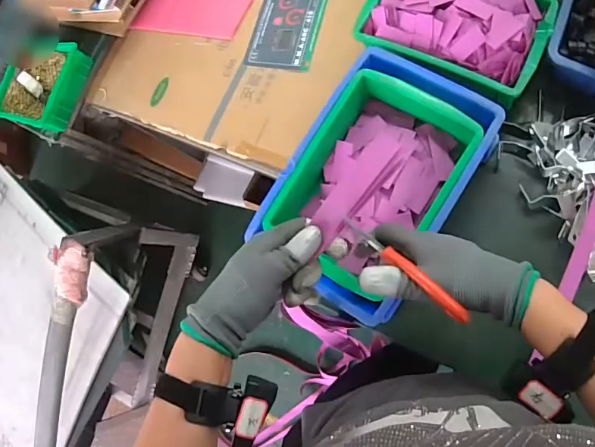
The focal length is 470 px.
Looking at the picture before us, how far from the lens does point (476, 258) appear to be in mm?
353

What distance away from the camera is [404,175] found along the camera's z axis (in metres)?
0.553

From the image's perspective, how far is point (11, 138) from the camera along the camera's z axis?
5.554 feet

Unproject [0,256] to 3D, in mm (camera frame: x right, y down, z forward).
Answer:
(-678, 55, 900)

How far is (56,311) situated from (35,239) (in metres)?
0.332

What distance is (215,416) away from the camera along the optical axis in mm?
365

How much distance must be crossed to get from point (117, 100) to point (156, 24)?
0.169 m

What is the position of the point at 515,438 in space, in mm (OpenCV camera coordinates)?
(122, 120, 222)

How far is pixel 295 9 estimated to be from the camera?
0.742 meters

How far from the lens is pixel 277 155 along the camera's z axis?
0.703m

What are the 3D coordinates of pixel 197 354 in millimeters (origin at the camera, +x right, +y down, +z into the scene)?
(-85, 107, 372)

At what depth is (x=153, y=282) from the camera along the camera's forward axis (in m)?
1.348

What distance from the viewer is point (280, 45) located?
73.9 centimetres

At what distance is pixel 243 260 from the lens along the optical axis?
387 millimetres

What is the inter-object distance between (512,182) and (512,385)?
0.304 metres
